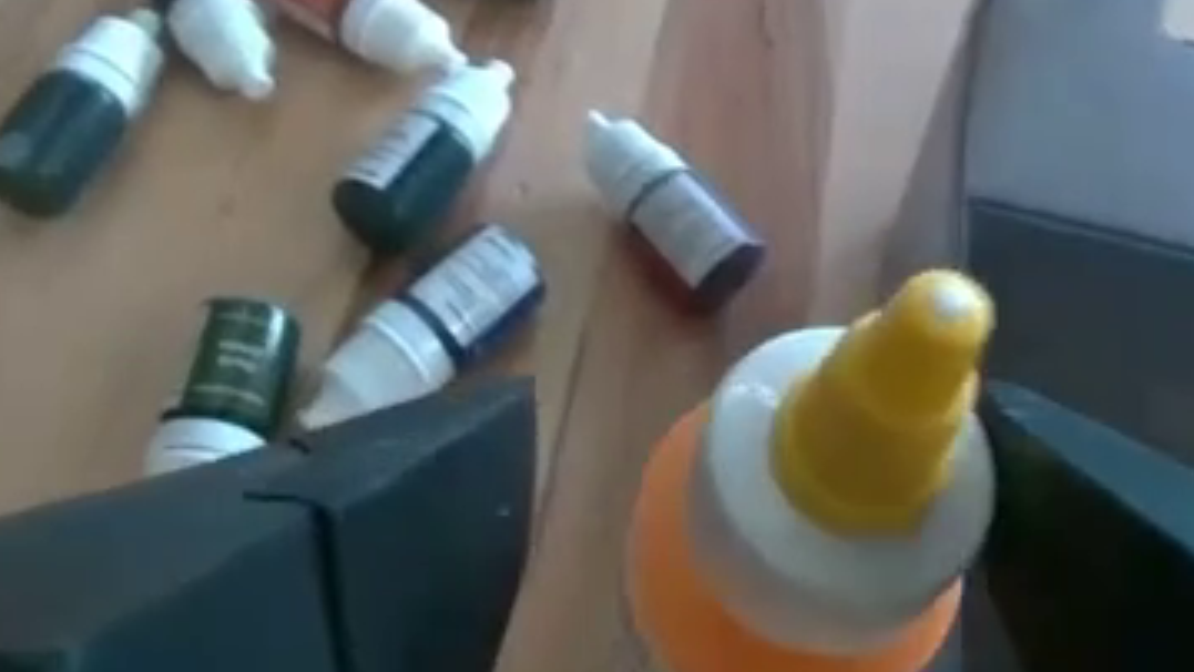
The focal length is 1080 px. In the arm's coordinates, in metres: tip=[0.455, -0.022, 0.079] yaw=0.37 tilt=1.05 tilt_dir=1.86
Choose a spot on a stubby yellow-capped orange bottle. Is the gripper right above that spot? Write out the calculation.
Stubby yellow-capped orange bottle: at (793, 533)
Spot straight below the gripper: (765, 419)
Error right in the image ≈ -0.001 m
Error up in the image ≈ -0.018 m
Image right, in the arm's axes = (cos(yaw), sin(yaw)) = (cos(0.37), sin(0.37)) = (0.932, 0.362)
Image up, in the arm's axes = (-sin(yaw), cos(yaw)) = (-0.362, 0.932)
Move = error right × image right + error up × image up = -0.001 × (0.932, 0.362) + (-0.018) × (-0.362, 0.932) = (0.006, -0.017) m
New position = tip + move = (0.455, -0.022) + (0.006, -0.017) = (0.461, -0.039) m
Length of the move = √(0.006² + (-0.017)²) = 0.018 m
Lined up (within 0.02 m)? 0.018 < 0.02, so yes
